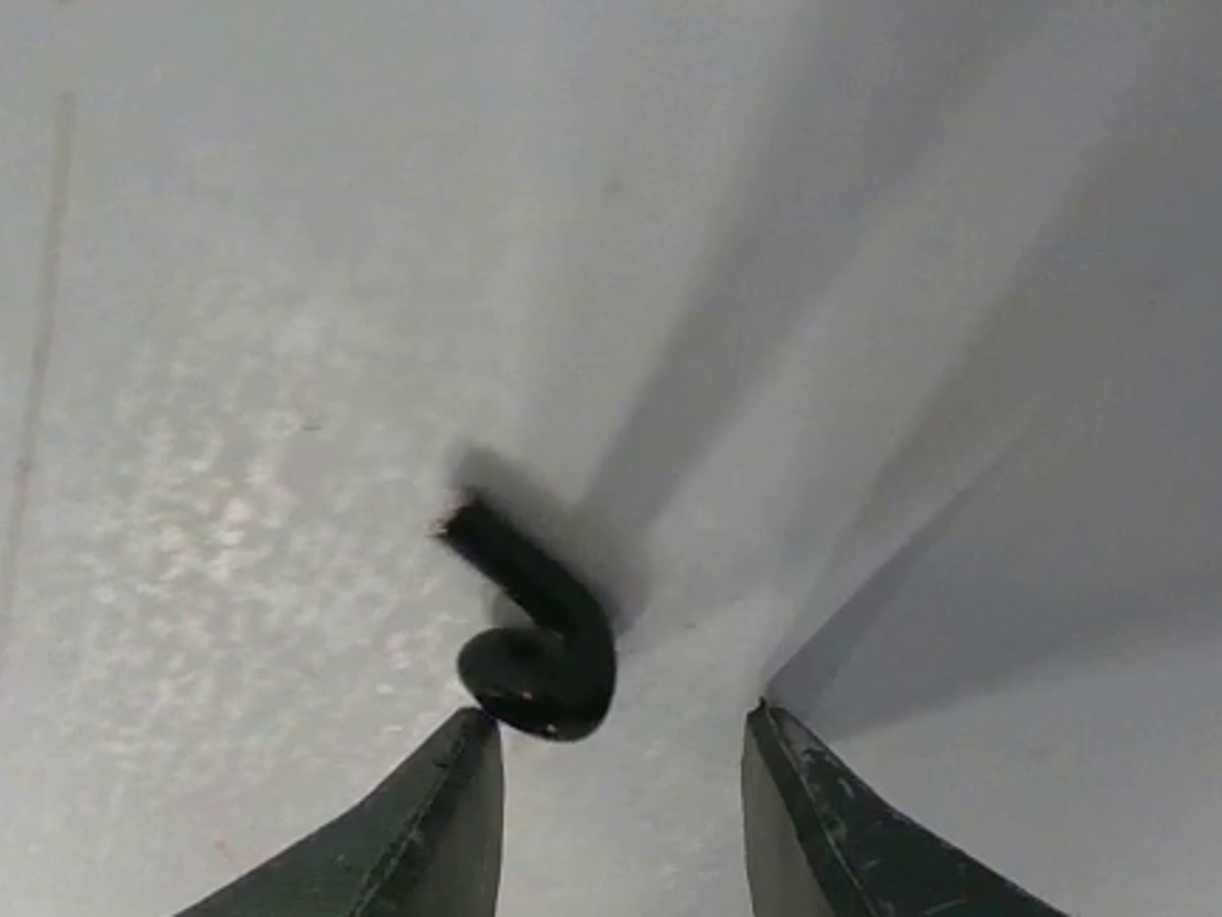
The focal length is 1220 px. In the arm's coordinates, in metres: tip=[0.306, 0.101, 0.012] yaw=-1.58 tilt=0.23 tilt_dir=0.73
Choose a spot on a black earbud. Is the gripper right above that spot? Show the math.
Black earbud: at (538, 669)
Where the gripper would land: (626, 711)
Error right in the picture: about -0.010 m
Error up in the picture: about 0.008 m
Picture right, in the arm's axes = (cos(yaw), sin(yaw)) = (cos(-1.58), sin(-1.58)) = (-0.009, -1.000)
Picture up, in the arm's axes = (-sin(yaw), cos(yaw)) = (1.000, -0.009)
Move = error right * picture right + error up * picture up = -0.010 * (-0.009, -1.000) + 0.008 * (1.000, -0.009) = (0.008, 0.010) m
Goal = tip + move = (0.306, 0.101) + (0.008, 0.010) = (0.314, 0.111) m
Length of the move = sqrt(0.008^2 + 0.010^2) = 0.013 m
Lined up (within 0.02 m)? 0.013 < 0.02, so yes
